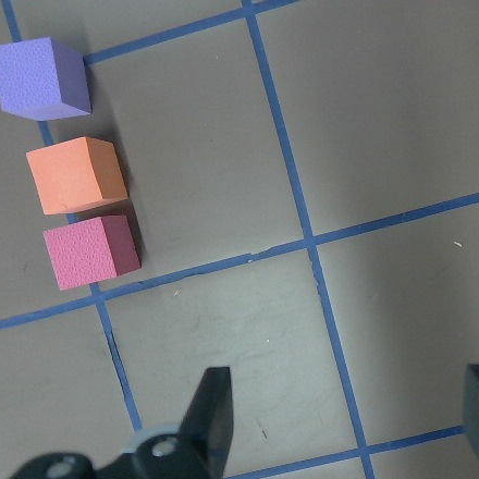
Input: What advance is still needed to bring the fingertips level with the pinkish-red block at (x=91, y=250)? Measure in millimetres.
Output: 328 mm
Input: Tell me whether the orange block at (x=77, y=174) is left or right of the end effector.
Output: left
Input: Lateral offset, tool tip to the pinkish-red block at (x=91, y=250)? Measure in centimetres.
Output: left: 23.2 cm
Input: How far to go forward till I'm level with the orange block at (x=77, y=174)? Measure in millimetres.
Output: 333 mm
